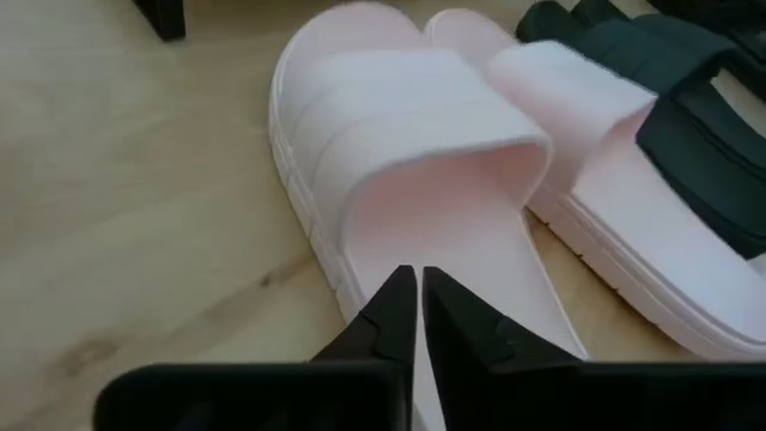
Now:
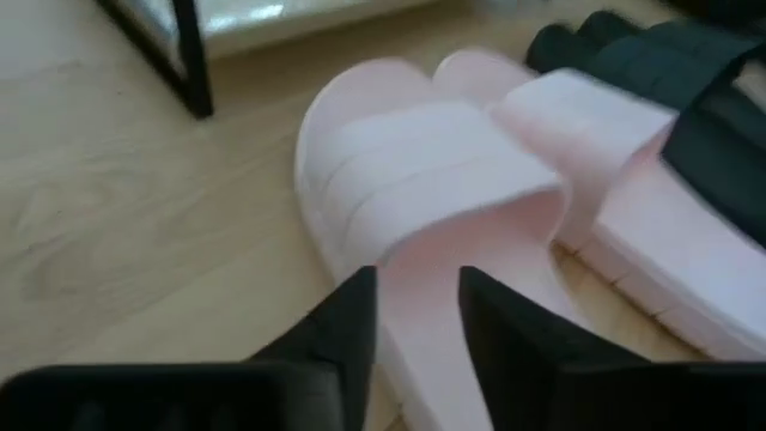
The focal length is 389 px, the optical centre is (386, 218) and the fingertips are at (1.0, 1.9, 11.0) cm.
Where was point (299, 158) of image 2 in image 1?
[275, 87]
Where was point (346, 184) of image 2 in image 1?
[323, 113]
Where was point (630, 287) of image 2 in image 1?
[595, 262]
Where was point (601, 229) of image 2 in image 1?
[574, 201]
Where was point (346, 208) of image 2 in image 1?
[321, 137]
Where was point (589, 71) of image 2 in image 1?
[578, 47]
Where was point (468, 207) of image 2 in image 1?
[447, 147]
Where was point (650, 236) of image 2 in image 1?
[620, 212]
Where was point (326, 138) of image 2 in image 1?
[305, 69]
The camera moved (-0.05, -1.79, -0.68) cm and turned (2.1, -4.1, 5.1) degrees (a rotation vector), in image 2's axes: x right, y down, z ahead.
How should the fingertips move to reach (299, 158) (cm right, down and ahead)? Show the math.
Match in image 1: (275, 87)
Lens distortion: small
Without the rotation = (275, 87) rotated by (-2.1, 4.1, -5.1) degrees = (295, 114)
Shift in y = 114 − 158 = -44 px
Pixels from centre = 114 − 218 = -104 px
Depth = (focal length × move down − pixels from centre × move ahead) / shift = (389 × (-1.79) − (-104) × (-0.68)) / (-44) = (-696.31 − 70.72) / (-44) = -767.03 / (-44) = 17.4 cm
Right of the camera = (x − centre x) × depth / focal length = (299 − 386) × 17.4 / 389 = -3.9 cm
Down from the camera = (y − centre y) × depth / focal length = (158 − 218) × 17.4 / 389 = -2.7 cm
Offset = (right, down, depth) − fingertips = (-3.9, -2.7, 17.4) − (1.0, 1.9, 11.0) = (-4.9, -4.6, 6.4) cm
Is that point where the fingertips would close? no
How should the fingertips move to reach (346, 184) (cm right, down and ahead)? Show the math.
Match in image 1: (323, 113)
Lens distortion: small
Without the rotation = (323, 113) rotated by (-2.1, 4.1, -5.1) degrees = (343, 134)
Shift in y = 134 − 184 = -50 px
Pixels from centre = 134 − 218 = -84 px
Depth = (focal length × move down − pixels from centre × move ahead) / shift = (389 × (-1.79) − (-84) × (-0.68)) / (-50) = (-696.31 − 57.12) / (-50) = -753.43 / (-50) = 15.1 cm
Right of the camera = (x − centre x) × depth / focal length = (346 − 386) × 15.1 / 389 = -1.6 cm
Down from the camera = (y − centre y) × depth / focal length = (184 − 218) × 15.1 / 389 = -1.3 cm
Offset = (right, down, depth) − fingertips = (-1.6, -1.3, 15.1) − (1.0, 1.9, 11.0) = (-2.6, -3.2, 4.1) cm
Is that point where the fingertips would close? no
